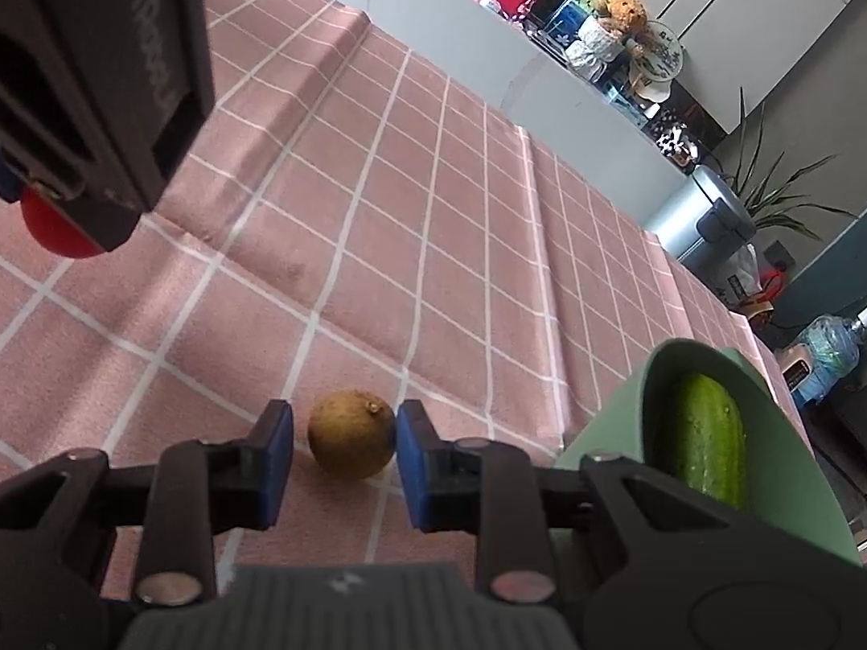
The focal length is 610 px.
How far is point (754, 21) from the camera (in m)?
1.483
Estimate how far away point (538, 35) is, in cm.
152.6
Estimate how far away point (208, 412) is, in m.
0.159
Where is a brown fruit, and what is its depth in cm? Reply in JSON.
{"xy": [352, 432], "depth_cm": 15.3}
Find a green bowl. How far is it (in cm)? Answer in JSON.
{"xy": [783, 438], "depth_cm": 19.4}
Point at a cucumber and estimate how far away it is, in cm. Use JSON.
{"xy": [705, 438], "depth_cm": 16.0}
